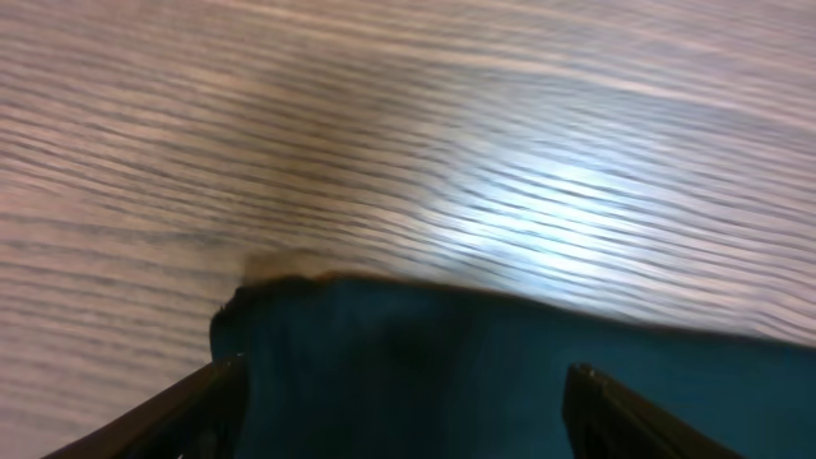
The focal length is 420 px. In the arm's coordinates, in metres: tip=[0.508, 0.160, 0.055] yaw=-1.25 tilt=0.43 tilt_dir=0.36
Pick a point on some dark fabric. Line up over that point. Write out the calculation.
Dark fabric: pixel (412, 371)
Going straight down, the gripper lands at: (409, 316)
Gap right in the image ~ 0.001 m
Gap up in the image ~ -0.022 m
Image right, in the arm's axes = (cos(yaw), sin(yaw)) = (cos(-1.25), sin(-1.25)) = (0.315, -0.949)
Image up, in the arm's axes = (-sin(yaw), cos(yaw)) = (0.949, 0.315)
Move = gap right * image right + gap up * image up = 0.001 * (0.315, -0.949) + (-0.022) * (0.949, 0.315) = (-0.021, -0.008) m
Goal = tip + move = (0.508, 0.160) + (-0.021, -0.008) = (0.487, 0.152) m
Length of the move = sqrt((-0.021)**2 + (-0.008)**2) = 0.022 m
Lined up to begin with (within 0.02 m)? 0.022 >= 0.02, so no
